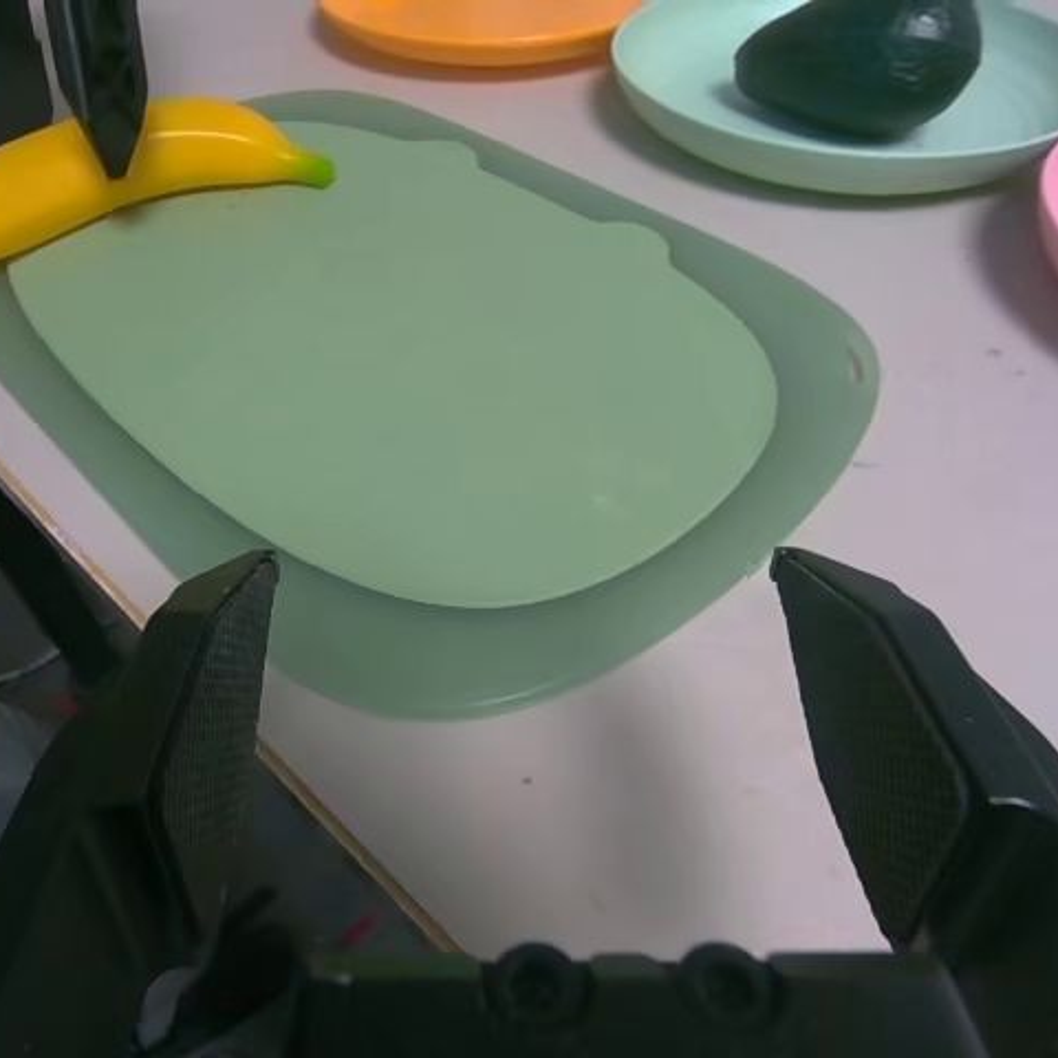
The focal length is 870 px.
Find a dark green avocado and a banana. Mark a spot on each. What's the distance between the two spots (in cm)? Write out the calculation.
Dark green avocado: pixel (854, 67), depth ≈ 32.0 cm
Banana: pixel (36, 188), depth ≈ 30.4 cm
Difference in the image plane ≈ 30.1 cm
Depth difference = 32.0 - 30.4 = 1.6 cm
Distance = sqrt(difference in the image plane^2 + depth difference^2) = sqrt(30.1^2 + 1.6^2) = 30.1 cm
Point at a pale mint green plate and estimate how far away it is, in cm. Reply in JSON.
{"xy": [488, 402], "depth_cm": 25.3}
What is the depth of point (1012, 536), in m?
0.211
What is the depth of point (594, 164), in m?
0.349
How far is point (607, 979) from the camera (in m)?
0.060
